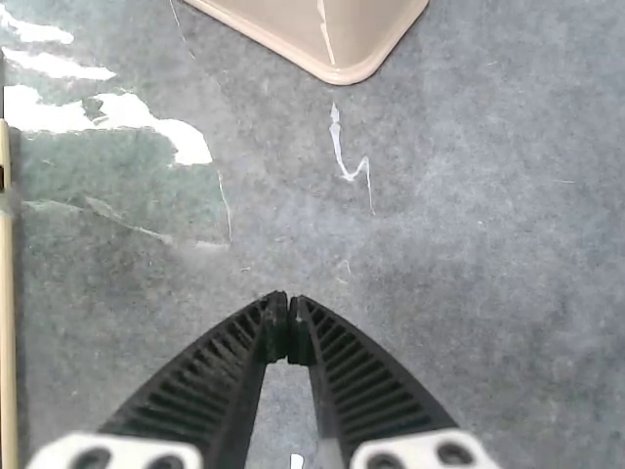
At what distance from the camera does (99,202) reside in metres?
0.21

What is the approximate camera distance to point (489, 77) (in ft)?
0.65

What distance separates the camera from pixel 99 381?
0.602 ft

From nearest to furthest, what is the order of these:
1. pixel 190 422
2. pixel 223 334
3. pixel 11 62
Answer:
pixel 190 422
pixel 223 334
pixel 11 62

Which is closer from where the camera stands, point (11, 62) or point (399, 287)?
point (399, 287)

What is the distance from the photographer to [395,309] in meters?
0.17

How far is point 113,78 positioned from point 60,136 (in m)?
0.04

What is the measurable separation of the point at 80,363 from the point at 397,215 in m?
0.15

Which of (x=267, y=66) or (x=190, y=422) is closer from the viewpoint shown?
(x=190, y=422)

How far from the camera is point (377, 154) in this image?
0.640ft

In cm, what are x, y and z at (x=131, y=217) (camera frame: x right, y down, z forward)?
(-8.8, -0.8, 20.4)

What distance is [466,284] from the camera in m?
0.17

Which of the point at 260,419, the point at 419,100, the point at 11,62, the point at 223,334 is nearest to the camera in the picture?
the point at 223,334

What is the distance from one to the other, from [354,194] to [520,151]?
71 mm

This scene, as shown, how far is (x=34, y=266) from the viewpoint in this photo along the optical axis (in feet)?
0.67

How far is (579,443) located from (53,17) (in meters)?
0.32

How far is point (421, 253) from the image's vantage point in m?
0.18

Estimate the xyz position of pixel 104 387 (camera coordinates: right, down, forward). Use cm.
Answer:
(-8.9, 6.3, 18.2)

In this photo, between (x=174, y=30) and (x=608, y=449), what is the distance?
265 millimetres

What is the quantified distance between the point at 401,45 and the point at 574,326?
0.14m

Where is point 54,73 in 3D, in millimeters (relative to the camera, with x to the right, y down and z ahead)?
(-143, -86, 235)

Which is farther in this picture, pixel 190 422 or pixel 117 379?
pixel 117 379

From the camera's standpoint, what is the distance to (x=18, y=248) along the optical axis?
0.681 feet
